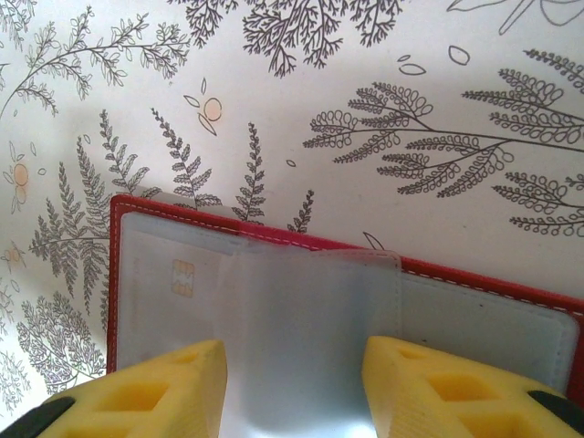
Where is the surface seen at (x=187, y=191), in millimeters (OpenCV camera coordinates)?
(-37, -9, 123)

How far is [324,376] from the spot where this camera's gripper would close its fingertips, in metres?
0.010

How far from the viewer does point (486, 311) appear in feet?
0.267

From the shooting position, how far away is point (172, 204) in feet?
0.416

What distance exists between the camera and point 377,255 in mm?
91

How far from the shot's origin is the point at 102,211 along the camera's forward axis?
14.6cm

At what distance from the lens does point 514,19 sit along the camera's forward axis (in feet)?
0.243

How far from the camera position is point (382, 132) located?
90mm

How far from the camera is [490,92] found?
3.05 inches

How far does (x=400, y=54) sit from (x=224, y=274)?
0.078m

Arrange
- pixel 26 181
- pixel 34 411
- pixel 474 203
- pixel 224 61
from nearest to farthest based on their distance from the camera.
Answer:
pixel 34 411 → pixel 474 203 → pixel 224 61 → pixel 26 181

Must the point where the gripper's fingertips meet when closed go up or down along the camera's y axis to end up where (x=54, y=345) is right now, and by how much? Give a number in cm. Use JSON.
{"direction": "down", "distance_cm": 2.8}

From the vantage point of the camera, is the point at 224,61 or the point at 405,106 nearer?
the point at 405,106

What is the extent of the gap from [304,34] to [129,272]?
103 millimetres

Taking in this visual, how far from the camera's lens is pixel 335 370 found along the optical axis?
0.095 meters

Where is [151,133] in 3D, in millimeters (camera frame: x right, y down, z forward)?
(-52, -31, 128)

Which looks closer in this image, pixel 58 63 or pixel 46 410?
pixel 46 410

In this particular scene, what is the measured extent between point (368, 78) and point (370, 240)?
41 mm

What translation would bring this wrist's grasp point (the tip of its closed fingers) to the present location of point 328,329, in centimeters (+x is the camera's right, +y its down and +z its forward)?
(0.8, -0.6, 0.1)

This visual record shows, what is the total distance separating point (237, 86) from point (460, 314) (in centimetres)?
8.8

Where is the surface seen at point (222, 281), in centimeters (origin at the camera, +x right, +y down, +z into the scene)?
(-2.3, 2.0, 11.2)

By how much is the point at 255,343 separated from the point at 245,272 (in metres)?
0.021

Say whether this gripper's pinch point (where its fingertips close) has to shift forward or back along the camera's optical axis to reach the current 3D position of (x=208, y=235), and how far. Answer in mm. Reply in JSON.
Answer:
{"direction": "forward", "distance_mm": 22}

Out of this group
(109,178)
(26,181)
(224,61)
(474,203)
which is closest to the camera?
(474,203)

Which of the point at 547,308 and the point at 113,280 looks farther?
the point at 113,280

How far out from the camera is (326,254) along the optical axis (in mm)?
94
